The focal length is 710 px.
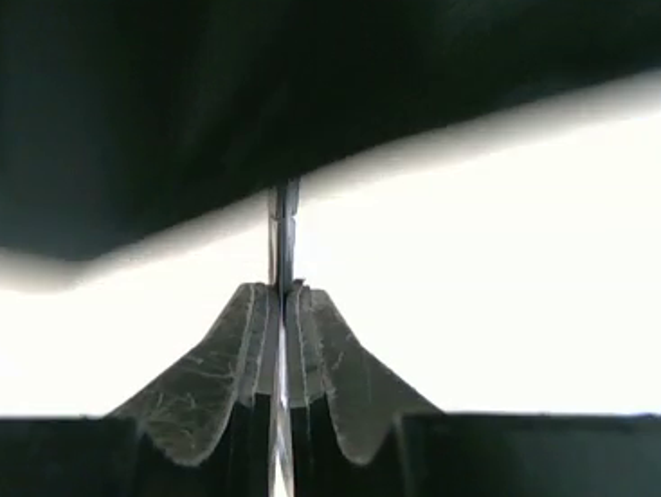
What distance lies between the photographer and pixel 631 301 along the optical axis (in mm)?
529

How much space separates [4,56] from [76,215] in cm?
1.8

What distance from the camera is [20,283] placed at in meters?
0.307

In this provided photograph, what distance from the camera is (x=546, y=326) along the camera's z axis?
0.491 meters

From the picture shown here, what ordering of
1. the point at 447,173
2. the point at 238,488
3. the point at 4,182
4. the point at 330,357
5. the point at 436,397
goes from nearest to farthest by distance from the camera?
the point at 238,488, the point at 4,182, the point at 330,357, the point at 447,173, the point at 436,397

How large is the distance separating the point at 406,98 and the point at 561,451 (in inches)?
1.33

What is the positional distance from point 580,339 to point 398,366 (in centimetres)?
15.6

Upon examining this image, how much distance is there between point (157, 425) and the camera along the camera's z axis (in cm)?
7.2

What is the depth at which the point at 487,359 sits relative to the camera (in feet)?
1.545

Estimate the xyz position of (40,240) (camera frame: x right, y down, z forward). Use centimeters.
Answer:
(-2.9, -0.1, 7.0)

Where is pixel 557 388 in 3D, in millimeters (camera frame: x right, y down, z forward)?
(158, 97, 515)

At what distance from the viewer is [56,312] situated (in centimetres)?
31.9

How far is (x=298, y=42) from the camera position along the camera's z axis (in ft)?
0.177

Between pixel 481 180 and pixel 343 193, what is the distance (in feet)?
0.313

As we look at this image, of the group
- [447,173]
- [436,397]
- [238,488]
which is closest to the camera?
[238,488]

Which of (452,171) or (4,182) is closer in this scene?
(4,182)

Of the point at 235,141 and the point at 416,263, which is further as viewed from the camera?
the point at 416,263

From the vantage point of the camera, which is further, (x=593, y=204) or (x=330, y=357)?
(x=593, y=204)

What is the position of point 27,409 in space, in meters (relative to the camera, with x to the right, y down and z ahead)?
(-0.141, 0.075, 0.326)

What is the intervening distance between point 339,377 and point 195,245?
0.864 feet

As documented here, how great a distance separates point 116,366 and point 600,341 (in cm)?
34.8

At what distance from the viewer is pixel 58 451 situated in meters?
0.031

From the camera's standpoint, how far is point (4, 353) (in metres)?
0.313
